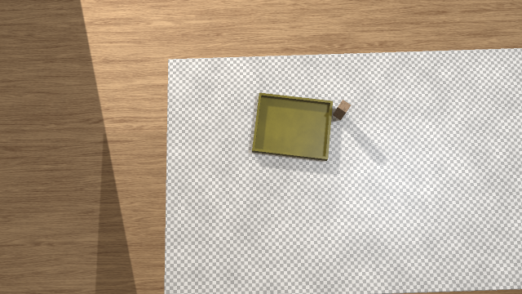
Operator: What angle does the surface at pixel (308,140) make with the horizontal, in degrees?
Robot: 0
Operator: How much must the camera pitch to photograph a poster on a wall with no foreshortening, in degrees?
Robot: 78
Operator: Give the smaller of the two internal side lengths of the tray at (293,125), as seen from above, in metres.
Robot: 0.14
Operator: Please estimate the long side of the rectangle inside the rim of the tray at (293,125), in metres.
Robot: 0.18
